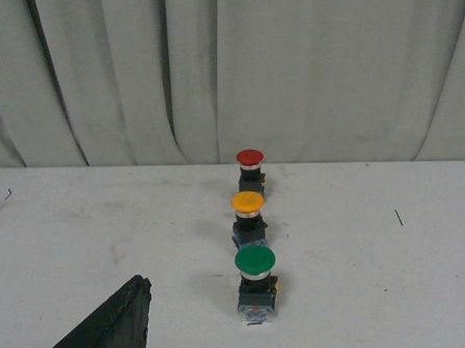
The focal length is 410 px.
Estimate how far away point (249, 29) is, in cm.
55.6
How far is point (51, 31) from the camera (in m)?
0.555
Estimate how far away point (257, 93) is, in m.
0.615
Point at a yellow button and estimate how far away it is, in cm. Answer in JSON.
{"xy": [247, 202], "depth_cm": 47.4}
